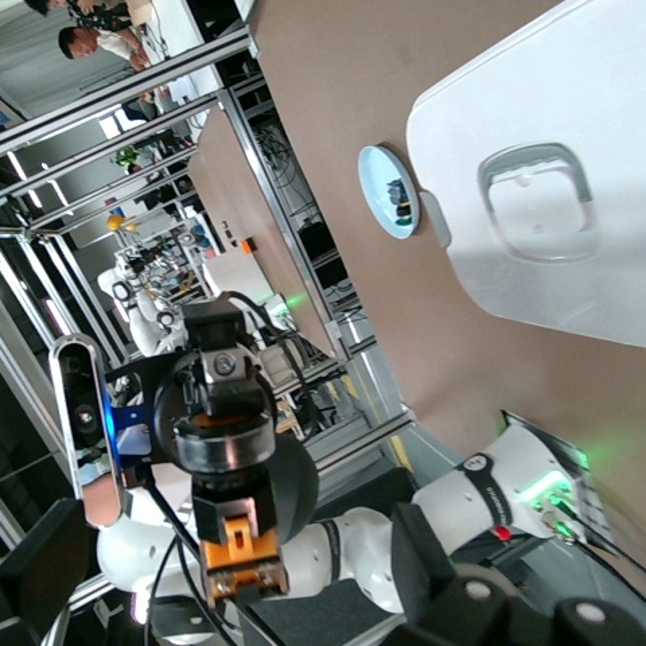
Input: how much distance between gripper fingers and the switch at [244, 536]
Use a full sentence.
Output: The switch at [244, 536] lies roughly 1.7 inches from the fingertips.
